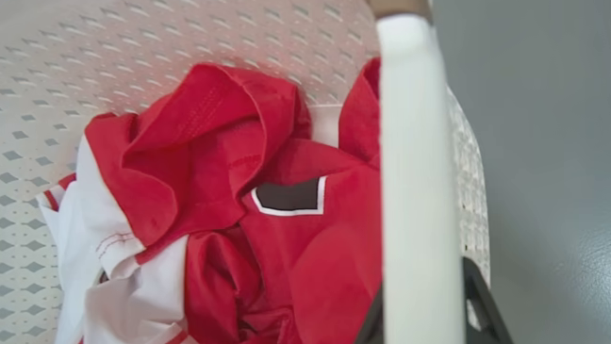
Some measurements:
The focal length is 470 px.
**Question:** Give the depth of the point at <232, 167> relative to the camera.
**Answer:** About 23.6 cm.

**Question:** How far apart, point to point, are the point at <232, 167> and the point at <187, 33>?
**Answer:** Estimated: 6.1 cm.

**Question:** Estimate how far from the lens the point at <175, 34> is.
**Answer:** Close to 23.0 cm.

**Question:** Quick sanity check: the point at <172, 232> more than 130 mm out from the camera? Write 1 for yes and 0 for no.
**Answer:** 1

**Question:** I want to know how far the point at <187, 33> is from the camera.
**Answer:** It's roughly 22.8 cm from the lens.

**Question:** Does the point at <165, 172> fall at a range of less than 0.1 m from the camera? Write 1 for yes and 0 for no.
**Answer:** 0

